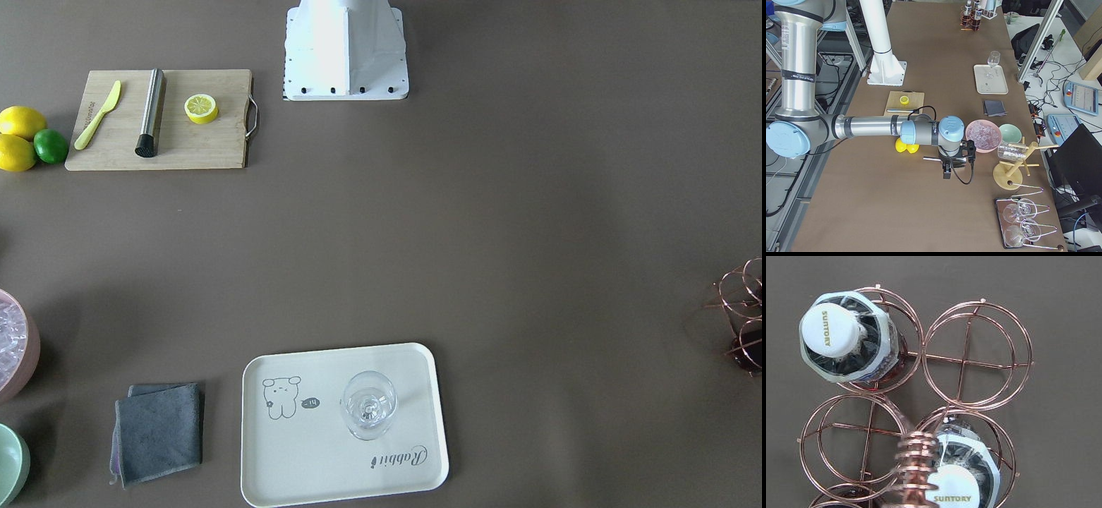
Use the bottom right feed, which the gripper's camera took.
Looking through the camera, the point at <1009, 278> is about 446mm away.
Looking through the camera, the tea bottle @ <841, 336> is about 226mm away.
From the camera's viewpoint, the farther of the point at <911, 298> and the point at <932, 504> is the point at <911, 298>.
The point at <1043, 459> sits 448mm from the camera.
